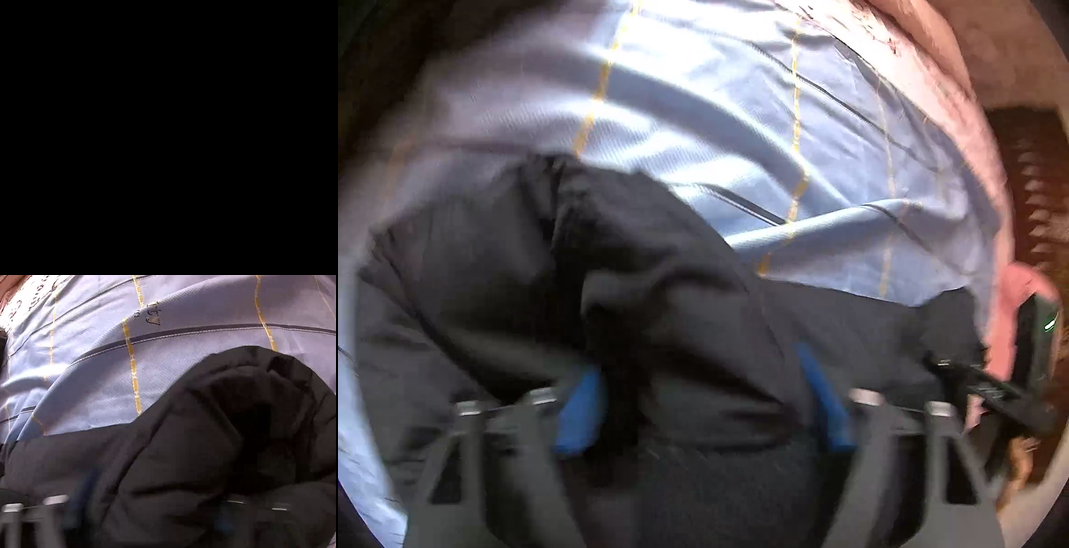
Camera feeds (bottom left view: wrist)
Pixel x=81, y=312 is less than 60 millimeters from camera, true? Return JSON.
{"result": false}
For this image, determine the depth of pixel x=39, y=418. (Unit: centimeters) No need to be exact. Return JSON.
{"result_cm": 15}
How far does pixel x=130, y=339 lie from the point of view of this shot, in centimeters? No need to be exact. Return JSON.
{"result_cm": 14}
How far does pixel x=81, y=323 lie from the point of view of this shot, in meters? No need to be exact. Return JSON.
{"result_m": 0.15}
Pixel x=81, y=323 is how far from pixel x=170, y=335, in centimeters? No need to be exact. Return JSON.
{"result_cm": 11}
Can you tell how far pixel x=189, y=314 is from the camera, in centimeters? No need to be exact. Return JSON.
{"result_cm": 13}
